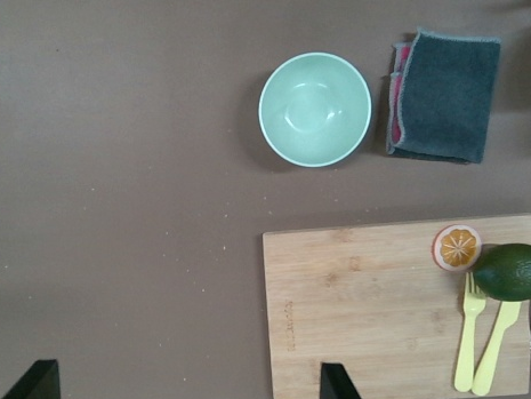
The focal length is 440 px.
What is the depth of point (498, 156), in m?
0.525
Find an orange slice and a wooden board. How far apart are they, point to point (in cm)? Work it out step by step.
Orange slice: at (457, 244), depth ≈ 52.9 cm
Wooden board: at (361, 298), depth ≈ 55.0 cm
Gap in the image plane ≈ 13.0 cm
Depth gap = 55.0 - 52.9 = 2.1 cm
Straight-line distance = √(gap in the image plane² + depth gap²) = √(13.0² + 2.1²) = 13.2 cm
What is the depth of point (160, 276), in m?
0.569
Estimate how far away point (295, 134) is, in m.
0.514
